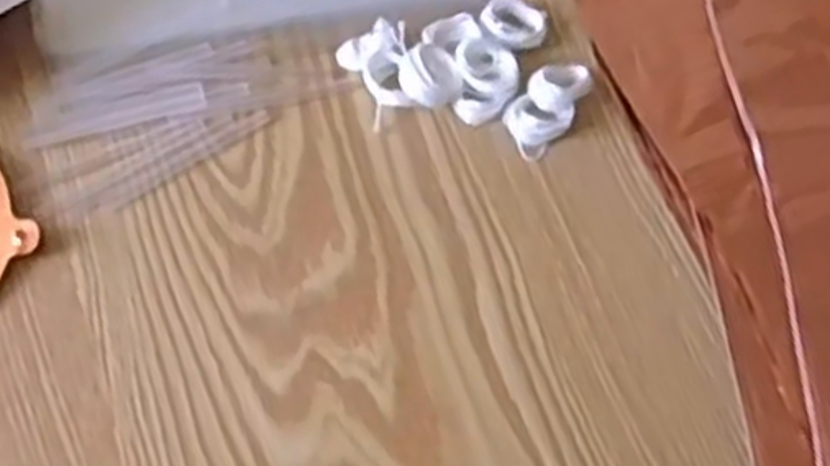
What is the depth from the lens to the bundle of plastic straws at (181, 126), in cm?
48.1
